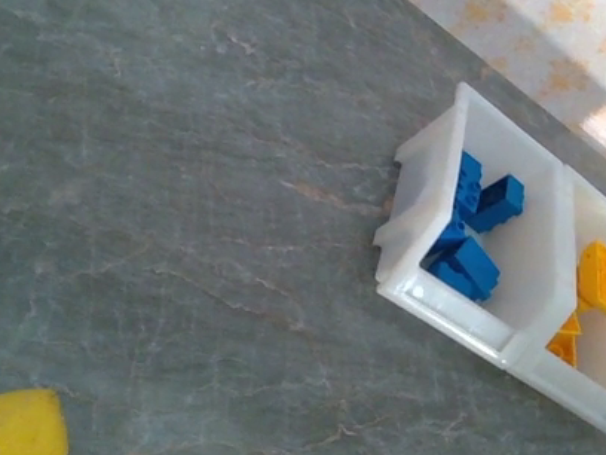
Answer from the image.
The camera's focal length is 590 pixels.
Depth estimate for pixel <351, 363>, please. 380 millimeters
Okay, pixel <513, 109> versus pixel <17, 280>: which one's closer to the camera? Pixel <17, 280>
Estimate how far from the lens pixel <15, 2> is. 357 millimeters
Which of pixel <603, 199> and pixel <187, 347> is at the greater distance from the camera? Pixel <603, 199>
Estimate the distance between the camera and pixel <412, 366>. 406 millimeters
Taking depth into account, what's the distance between pixel <17, 280> and pixel <15, 2>? 177 millimeters
Judging from the image, how far is pixel <187, 347> from pixel <603, 199>? 376 millimeters
